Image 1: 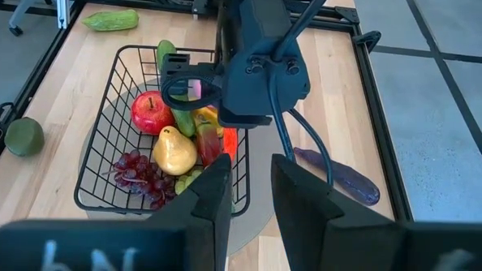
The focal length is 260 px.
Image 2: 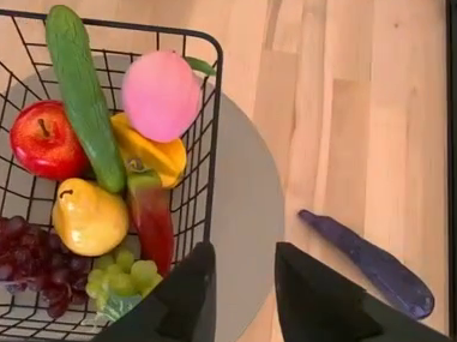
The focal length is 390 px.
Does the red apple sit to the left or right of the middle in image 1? left
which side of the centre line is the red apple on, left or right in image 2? left
